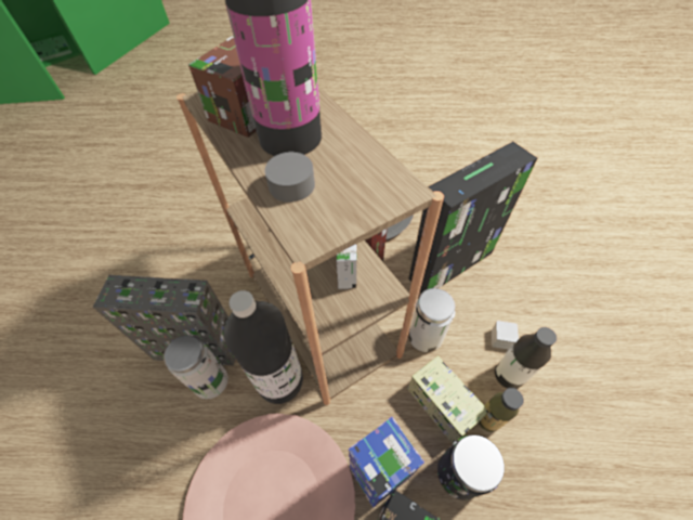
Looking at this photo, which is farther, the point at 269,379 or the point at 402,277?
the point at 402,277

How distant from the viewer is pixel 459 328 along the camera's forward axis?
802mm

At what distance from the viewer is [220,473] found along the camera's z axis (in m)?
0.648

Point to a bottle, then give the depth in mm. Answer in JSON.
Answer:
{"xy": [525, 358], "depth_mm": 629}

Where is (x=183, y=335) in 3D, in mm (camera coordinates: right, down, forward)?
(-276, 127, 658)

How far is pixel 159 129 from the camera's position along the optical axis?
1210 mm

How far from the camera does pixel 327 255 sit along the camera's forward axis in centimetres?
37.3

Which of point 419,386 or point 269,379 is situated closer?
point 269,379

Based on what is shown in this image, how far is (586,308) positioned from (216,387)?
2.507ft

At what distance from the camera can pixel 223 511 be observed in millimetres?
622

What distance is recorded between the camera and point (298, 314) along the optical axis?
0.574m

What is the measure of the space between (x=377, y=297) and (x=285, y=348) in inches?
6.16

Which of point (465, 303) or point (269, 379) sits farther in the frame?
point (465, 303)

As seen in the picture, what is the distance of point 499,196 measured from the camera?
2.285ft

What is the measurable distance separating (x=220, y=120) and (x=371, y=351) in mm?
499

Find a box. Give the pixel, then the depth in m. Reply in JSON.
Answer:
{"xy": [165, 313], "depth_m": 0.594}

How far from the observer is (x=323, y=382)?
0.614m

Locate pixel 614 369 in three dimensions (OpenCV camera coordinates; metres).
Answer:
(0.514, 0.211, 0.746)

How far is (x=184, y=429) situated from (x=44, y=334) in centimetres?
38.9
